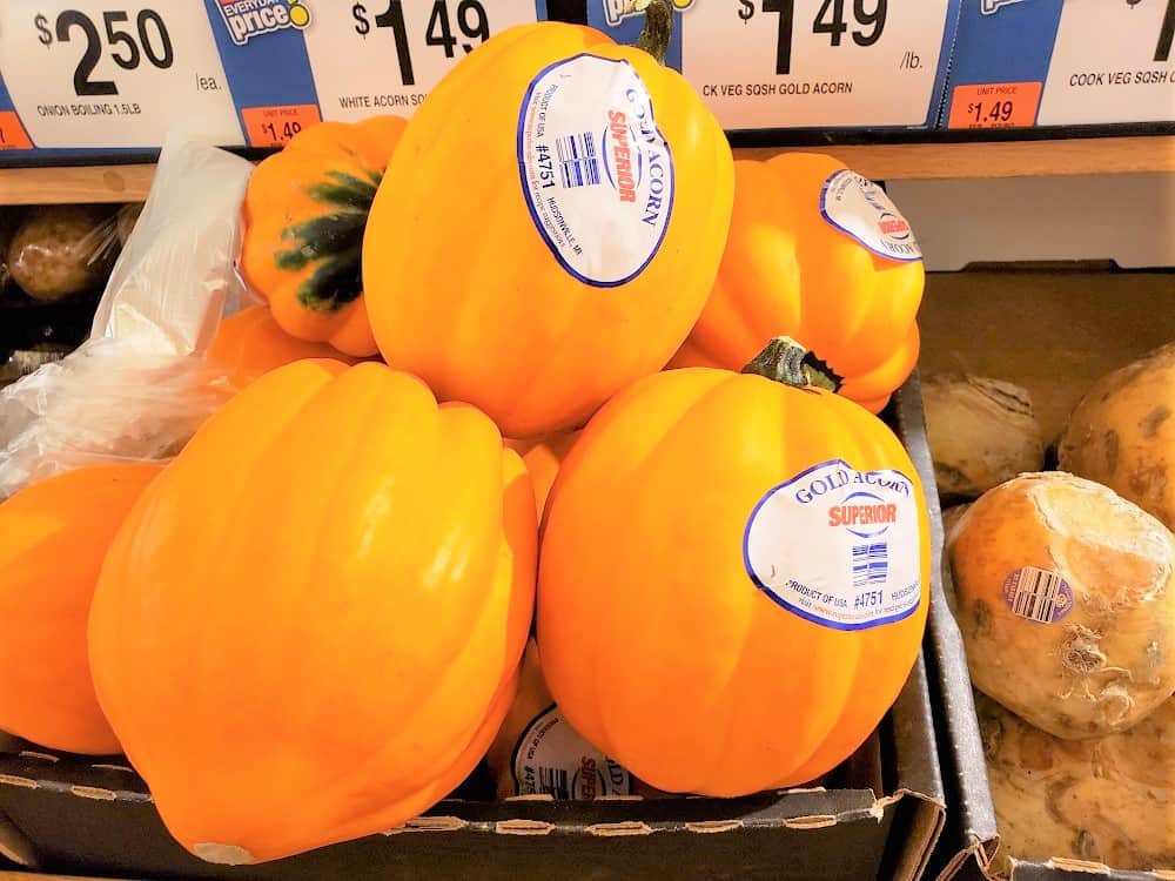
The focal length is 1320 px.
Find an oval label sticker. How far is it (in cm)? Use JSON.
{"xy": [596, 168], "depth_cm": 37.1}
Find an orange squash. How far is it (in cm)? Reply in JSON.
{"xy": [315, 611], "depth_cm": 33.2}
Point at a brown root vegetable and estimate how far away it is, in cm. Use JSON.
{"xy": [979, 432], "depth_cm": 56.1}
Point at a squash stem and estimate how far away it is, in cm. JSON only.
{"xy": [793, 365], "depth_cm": 39.1}
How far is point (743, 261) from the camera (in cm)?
45.3
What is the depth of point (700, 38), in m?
0.486
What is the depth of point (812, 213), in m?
0.460
